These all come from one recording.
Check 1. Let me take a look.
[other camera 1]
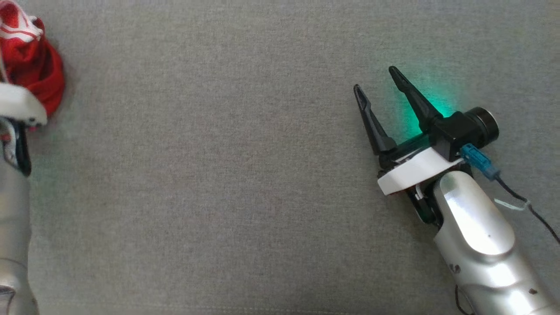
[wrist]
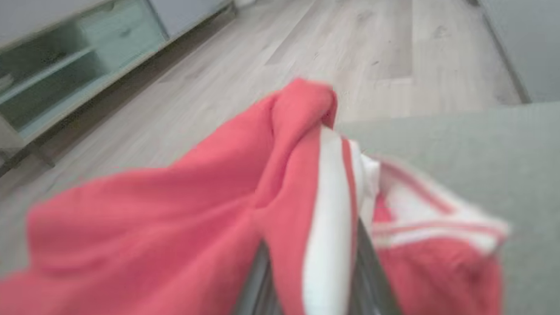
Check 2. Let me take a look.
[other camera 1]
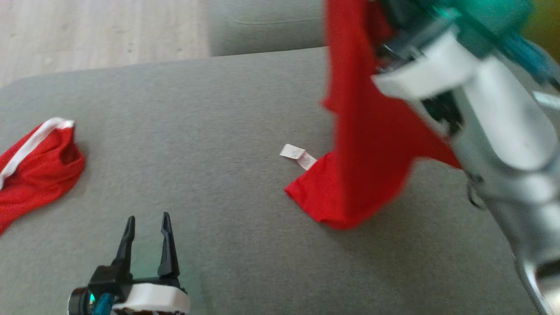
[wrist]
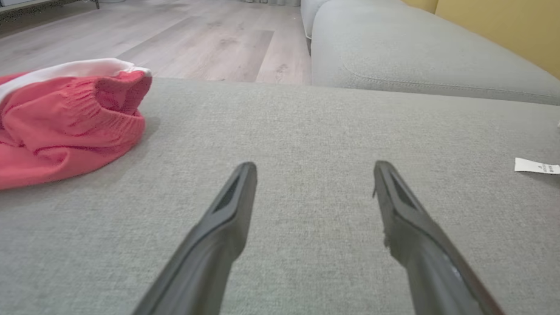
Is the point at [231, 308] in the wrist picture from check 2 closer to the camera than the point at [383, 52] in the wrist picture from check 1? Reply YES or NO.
YES
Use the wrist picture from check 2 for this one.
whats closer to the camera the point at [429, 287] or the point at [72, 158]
point at [429, 287]
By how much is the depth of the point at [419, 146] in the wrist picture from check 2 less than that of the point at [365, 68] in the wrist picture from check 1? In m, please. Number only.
0.88
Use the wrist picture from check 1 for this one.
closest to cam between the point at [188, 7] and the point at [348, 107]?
point at [348, 107]
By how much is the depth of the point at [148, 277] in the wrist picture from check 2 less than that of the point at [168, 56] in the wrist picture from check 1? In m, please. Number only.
2.10
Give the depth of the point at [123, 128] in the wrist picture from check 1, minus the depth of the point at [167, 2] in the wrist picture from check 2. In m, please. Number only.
-1.46
